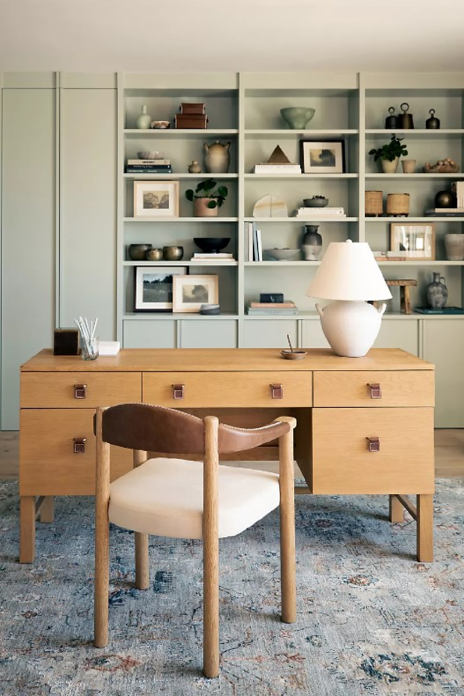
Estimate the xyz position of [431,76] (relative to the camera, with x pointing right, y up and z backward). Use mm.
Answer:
(1404, 1906, -5469)

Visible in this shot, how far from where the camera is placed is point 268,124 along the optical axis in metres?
5.77

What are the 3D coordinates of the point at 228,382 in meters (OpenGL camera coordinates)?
(-0.01, -0.14, -3.09)

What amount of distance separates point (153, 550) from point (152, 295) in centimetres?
282

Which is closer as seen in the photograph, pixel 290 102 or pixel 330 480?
pixel 330 480

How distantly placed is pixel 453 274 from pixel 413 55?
167 centimetres

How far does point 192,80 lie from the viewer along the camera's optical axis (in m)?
5.43

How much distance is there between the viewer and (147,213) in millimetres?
5660

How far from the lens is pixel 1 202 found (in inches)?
216

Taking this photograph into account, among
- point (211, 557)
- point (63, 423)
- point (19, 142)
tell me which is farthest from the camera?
point (19, 142)

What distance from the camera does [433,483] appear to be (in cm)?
311

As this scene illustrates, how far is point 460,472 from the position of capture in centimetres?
447

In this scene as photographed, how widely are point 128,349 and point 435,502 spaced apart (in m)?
1.71

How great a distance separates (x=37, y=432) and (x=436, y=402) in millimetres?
3404

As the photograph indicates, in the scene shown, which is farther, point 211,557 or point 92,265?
point 92,265

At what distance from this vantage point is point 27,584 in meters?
2.85

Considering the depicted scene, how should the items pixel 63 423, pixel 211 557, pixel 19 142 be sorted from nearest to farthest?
pixel 211 557 < pixel 63 423 < pixel 19 142

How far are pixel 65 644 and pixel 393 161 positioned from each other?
4252 millimetres

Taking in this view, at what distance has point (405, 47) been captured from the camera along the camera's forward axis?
4852 millimetres

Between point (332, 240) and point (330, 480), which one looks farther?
point (332, 240)

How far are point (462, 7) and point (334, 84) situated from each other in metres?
1.43

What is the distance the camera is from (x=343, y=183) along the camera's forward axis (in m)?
5.83

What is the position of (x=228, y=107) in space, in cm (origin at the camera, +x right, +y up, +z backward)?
(-2, 178, -575)
